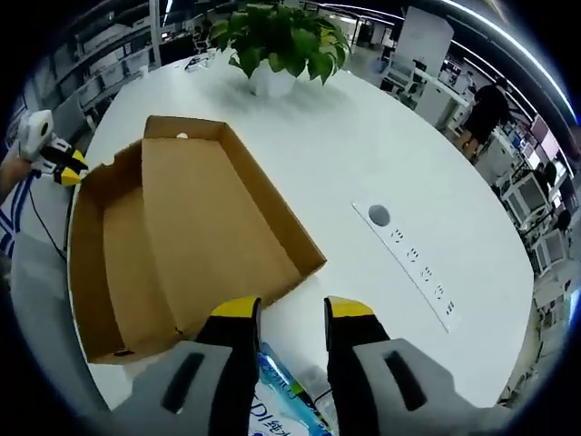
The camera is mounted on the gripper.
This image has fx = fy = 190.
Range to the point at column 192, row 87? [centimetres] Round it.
That's 53 cm.
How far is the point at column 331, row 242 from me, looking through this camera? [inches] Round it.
Looks like 10 in.
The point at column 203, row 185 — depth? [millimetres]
Depth: 235 mm.
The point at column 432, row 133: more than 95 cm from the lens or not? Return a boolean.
false
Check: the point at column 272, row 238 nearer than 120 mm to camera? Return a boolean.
false
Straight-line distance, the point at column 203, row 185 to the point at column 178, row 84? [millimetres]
They're about 703 mm apart.
